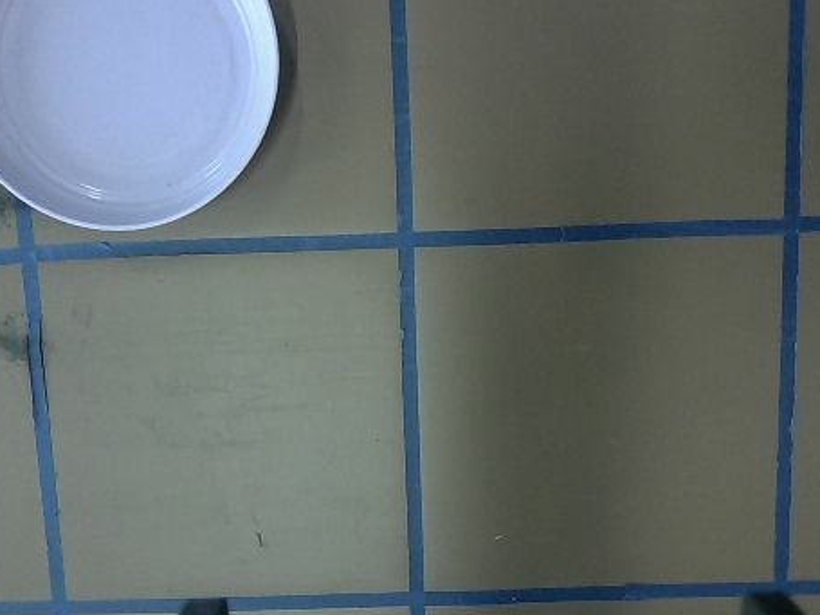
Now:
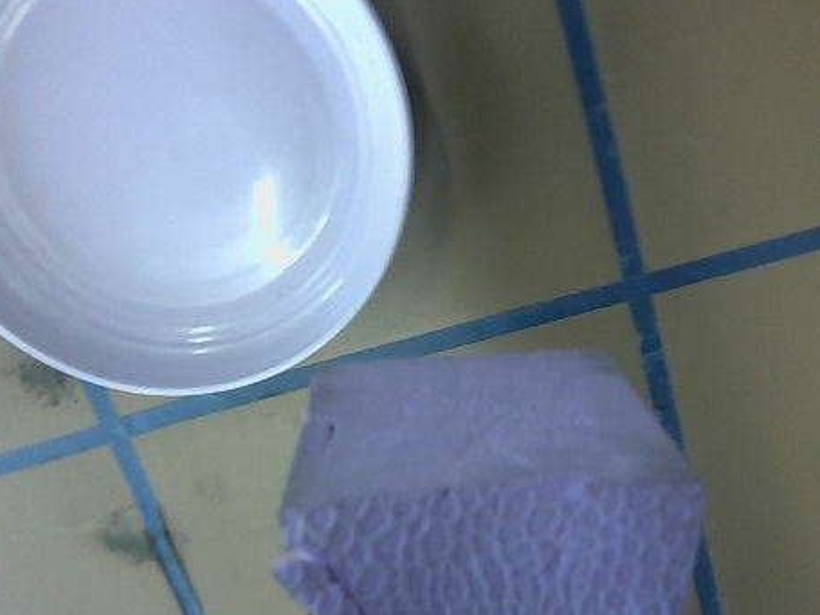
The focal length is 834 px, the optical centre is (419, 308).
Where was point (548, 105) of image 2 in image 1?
[372, 106]
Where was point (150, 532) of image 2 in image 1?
[29, 338]
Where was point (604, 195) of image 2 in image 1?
[396, 173]
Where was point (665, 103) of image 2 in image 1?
[444, 124]
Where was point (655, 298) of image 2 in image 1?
[416, 250]
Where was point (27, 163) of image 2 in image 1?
[30, 55]
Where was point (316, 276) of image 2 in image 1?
[196, 175]
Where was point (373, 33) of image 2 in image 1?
[268, 26]
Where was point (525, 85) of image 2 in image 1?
[360, 90]
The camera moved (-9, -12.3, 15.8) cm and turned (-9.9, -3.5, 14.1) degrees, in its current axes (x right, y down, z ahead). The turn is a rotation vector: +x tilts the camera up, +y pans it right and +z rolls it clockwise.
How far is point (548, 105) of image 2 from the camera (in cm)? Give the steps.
Same point in image 1: (372, 106)
Lens distortion: small
With the camera's turn undone = (372, 106) rotated by (9.9, 3.5, -14.1) degrees = (353, -40)
Disparity in x = 353 - 548 = -195 px
Pixels from centre = 353 - 419 = -66 px
Depth = (focal length * move right - pixels from centre * move ahead) / disparity = (834 * (-9) - (-66) * 15.8) / (-195) = (-7506 - (-1042.8)) / (-195) = -6463.2 / (-195) = 33.1 cm
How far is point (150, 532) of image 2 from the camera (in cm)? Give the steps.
Same point in image 1: (29, 338)
Lens distortion: small
With the camera's turn undone = (29, 338) rotated by (9.9, 3.5, -14.1) degrees = (90, 282)
Disparity in y = 282 - 532 = -250 px
Pixels from centre = 282 - 308 = -26 px
Depth = (focal length * move down - pixels from centre * move ahead) / disparity = (834 * (-12.3) - (-26) * 15.8) / (-250) = (-10258.2 - (-410.8)) / (-250) = -9847.4 / (-250) = 39.4 cm
